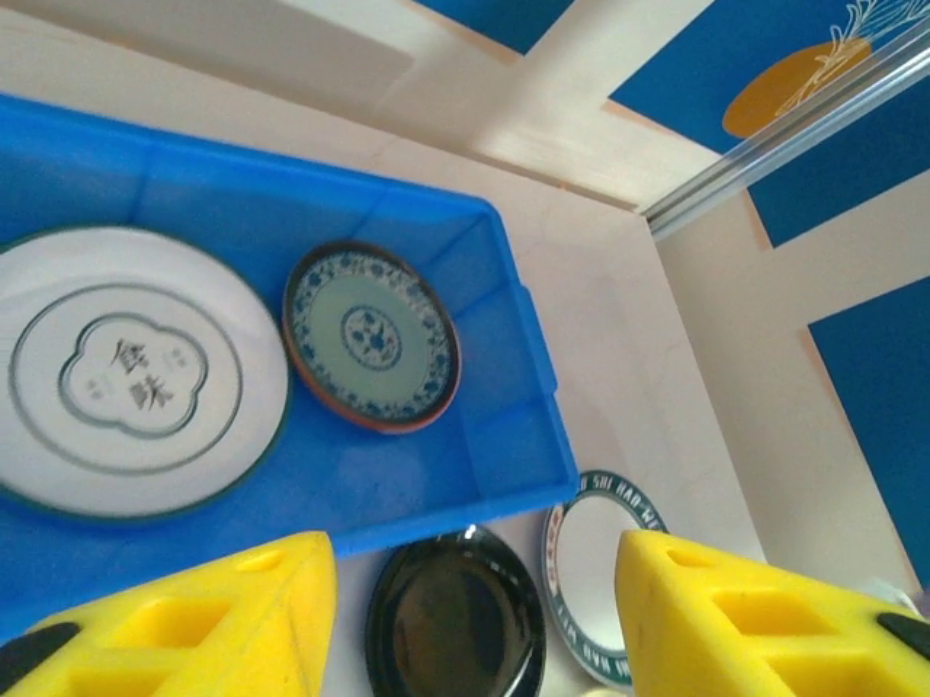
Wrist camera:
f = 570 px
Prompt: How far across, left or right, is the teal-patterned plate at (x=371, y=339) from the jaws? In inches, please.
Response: left by 3.0 in

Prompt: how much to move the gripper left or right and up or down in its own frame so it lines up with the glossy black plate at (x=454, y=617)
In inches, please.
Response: left by 0.4 in, down by 10.7 in

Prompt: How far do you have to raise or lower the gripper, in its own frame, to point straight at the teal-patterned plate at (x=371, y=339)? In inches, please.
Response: down by 4.3 in

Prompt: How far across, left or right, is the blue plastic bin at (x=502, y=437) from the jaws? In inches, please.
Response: right by 1.0 in

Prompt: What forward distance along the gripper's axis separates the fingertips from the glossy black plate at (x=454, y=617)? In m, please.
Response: about 0.209 m

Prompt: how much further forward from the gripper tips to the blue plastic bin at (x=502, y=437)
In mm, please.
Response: about 300 mm

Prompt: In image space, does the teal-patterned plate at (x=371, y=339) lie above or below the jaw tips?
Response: above

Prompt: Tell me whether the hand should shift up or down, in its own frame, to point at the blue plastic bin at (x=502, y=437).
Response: down

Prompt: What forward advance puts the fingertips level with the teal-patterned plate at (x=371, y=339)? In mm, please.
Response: about 324 mm

